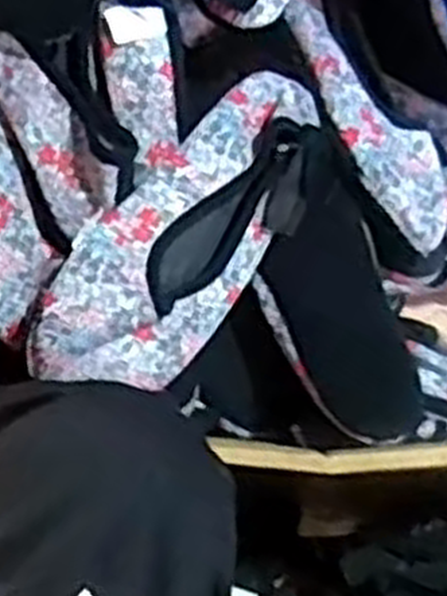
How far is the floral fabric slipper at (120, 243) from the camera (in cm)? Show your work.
Opposite edges: (288, 78), (78, 381)
Actual size across the line of sight ≈ 22.7 cm
Size in the image = √((288 − 78)² + (381 − 78)²) = 369 px
Focal length ≈ 1050 px
Distance = focal length × actual size ÷ size in the image = 1050 × 22.7 ÷ 369 = 64.6 cm
